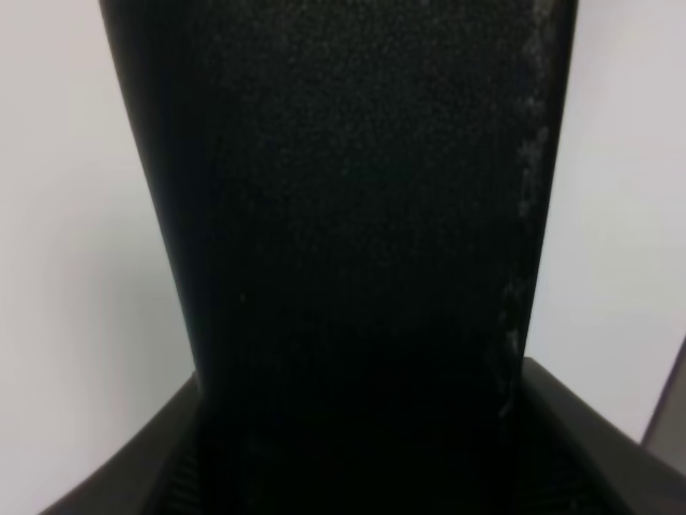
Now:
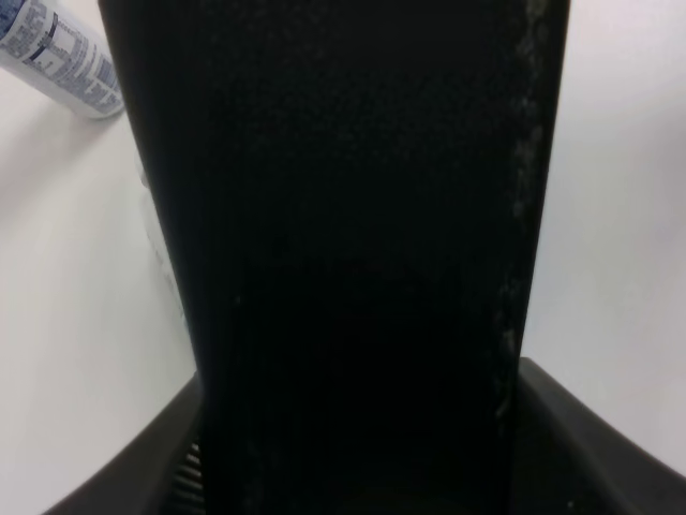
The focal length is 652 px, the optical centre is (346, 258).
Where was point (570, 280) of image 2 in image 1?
[621, 59]
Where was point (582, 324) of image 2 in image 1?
[620, 109]
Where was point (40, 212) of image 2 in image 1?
out of view
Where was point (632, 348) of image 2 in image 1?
[664, 143]
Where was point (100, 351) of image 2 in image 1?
[61, 38]
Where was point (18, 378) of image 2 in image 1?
out of view
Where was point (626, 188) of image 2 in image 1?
out of view
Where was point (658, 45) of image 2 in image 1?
out of view
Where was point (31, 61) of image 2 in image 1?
out of view
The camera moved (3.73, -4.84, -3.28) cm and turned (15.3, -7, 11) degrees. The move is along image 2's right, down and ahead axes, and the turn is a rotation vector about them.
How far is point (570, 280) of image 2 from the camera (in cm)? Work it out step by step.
In image 1: (621, 59)
Lens distortion: small
Without the rotation = (621, 59) rotated by (-15.3, 7, -11) degrees = (674, 177)
Shift in x = 674 - 570 = 104 px
Pixels from centre = 674 - 346 = 328 px
Depth = (focal length × move right - pixels from centre × move ahead) / shift = (652 × 3.73 - 328 × (-3.28)) / 104 = (2431.96 - (-1075.84)) / 104 = 3507.8 / 104 = 33.7 cm
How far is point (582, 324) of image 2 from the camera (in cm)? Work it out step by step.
In image 1: (620, 109)
Lens distortion: small
Without the rotation = (620, 109) rotated by (-15.3, 7, -11) degrees = (689, 223)
Shift in x = 689 - 582 = 107 px
Pixels from centre = 689 - 346 = 343 px
Depth = (focal length × move right - pixels from centre × move ahead) / shift = (652 × 3.73 - 343 × (-3.28)) / 107 = (2431.96 - (-1125.04)) / 107 = 3557 / 107 = 33.2 cm
